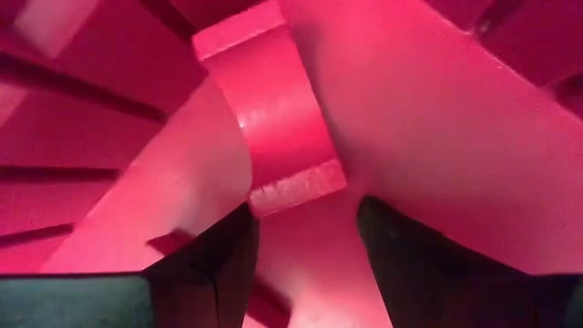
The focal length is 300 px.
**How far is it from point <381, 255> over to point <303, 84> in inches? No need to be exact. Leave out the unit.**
2

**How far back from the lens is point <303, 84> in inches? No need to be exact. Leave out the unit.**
4

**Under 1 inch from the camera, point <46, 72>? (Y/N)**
N

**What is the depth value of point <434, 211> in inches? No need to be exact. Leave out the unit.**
4

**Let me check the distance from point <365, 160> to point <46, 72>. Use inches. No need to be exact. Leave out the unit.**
4

